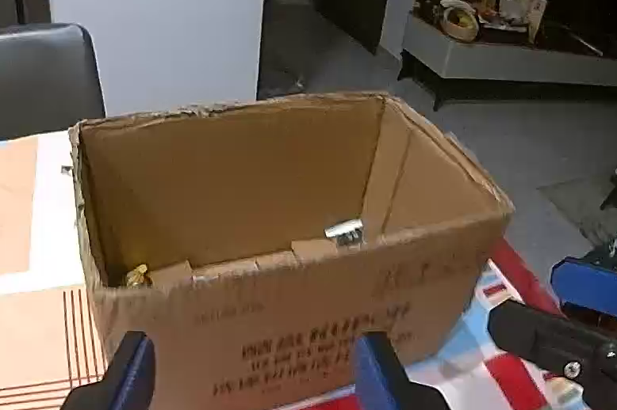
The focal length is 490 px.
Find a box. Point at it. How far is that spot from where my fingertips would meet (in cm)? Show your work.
Where the fingertips would meet: pixel (253, 346), depth: about 13.1 cm
Box: pixel (253, 308), depth: about 22.0 cm
Forward = object depth - fingertip depth = 22.0 - 13.1 = 8.9 cm
Right of the fingertips: about 0.0 cm
Down from the fingertips: about 0.6 cm
Straight-line distance = sqrt(forward^2 + right^2 + down^2) = sqrt(8.9^2 + 0.0^2 + 0.6^2) = 8.9 cm
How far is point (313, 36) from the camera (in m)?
2.903
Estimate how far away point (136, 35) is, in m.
1.254
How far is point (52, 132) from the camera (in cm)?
55.2
